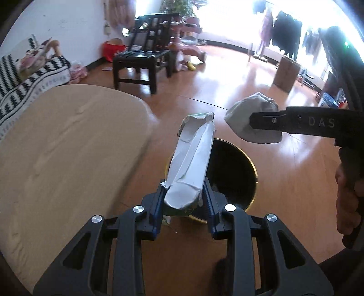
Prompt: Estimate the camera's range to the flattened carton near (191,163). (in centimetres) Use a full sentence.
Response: From the viewpoint of this photo, the flattened carton near (191,163) is 10.2 centimetres away.

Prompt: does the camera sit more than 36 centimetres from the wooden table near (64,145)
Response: no

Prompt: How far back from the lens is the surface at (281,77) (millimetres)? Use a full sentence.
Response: Relative to the camera, the surface at (281,77) sits at a depth of 1246 millimetres.

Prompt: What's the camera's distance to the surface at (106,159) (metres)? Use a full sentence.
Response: Measured from the camera, the surface at (106,159) is 0.138 metres away.

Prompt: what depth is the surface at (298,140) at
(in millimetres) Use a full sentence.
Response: Looking through the camera, the surface at (298,140) is about 791 millimetres away.

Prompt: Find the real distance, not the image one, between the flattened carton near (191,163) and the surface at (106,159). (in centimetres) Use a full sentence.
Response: The direct distance between the flattened carton near (191,163) and the surface at (106,159) works out to 9.6 centimetres.

